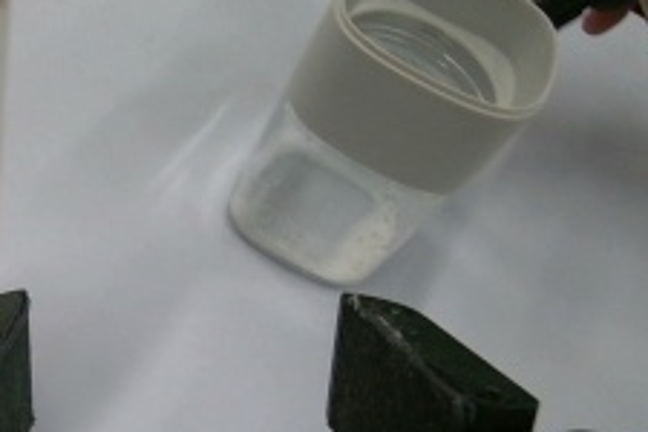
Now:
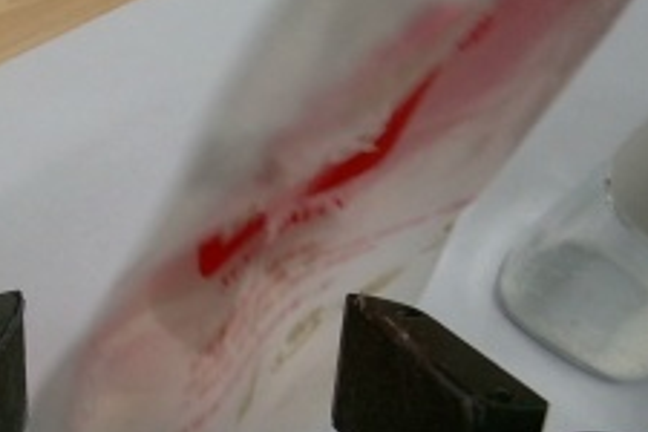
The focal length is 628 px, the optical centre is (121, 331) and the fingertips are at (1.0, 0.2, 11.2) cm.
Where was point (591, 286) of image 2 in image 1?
[319, 198]
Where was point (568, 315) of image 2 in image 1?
[295, 227]
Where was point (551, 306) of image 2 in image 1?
[280, 221]
